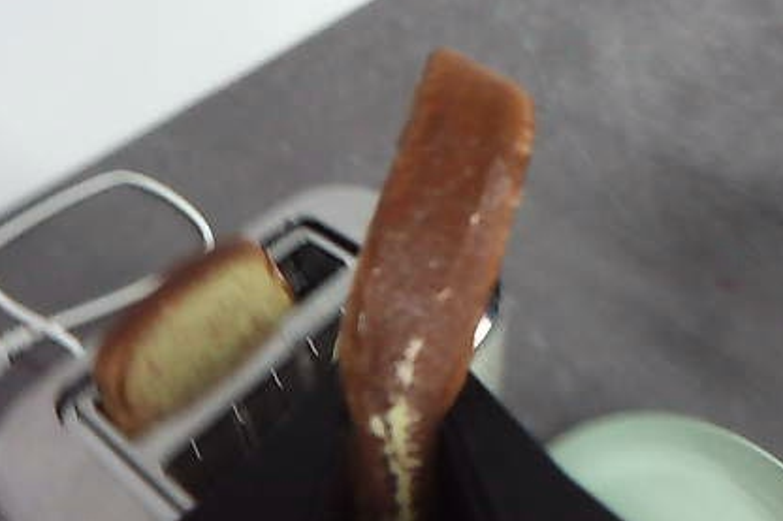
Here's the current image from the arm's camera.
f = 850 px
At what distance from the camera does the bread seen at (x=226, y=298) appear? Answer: 41.7 cm.
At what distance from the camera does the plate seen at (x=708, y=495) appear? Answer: 54.4 cm.
